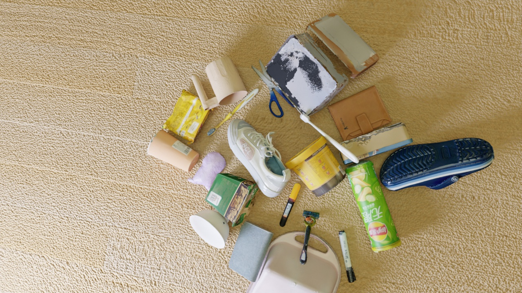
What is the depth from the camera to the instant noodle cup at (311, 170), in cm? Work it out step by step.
Edge pixels: (302, 149), (332, 188)
Real size across the view ≈ 12.3 cm
Size in pixels = √((332 − 302)² + (188 − 149)²) = 49 px
Focal length ≈ 370 px
Depth = focal length × real size / size in pixels = 370 × 12.3 / 49 = 92.9 cm
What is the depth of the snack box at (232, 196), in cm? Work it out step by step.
Edge pixels: (254, 183), (232, 226)
Real size across the view ≈ 12.5 cm
Size in pixels = √((254 − 232)² + (226 − 183)²) = 48 px
Depth = focal length × real size / size in pixels = 370 × 12.5 / 48 = 96.4 cm
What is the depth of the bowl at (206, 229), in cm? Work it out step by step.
Edge pixels: (191, 226), (229, 226)
Real size across the view ≈ 9.9 cm
Size in pixels = 229 − 191 = 38 px
Depth = focal length × real size / size in pixels = 370 × 9.9 / 38 = 96.4 cm
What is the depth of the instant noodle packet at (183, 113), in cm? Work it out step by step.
Edge pixels: (197, 96), (176, 134)
Real size across the view ≈ 12.0 cm
Size in pixels = √((197 − 176)² + (134 − 96)²) = 43 px
Depth = focal length × real size / size in pixels = 370 × 12.0 / 43 = 103.3 cm
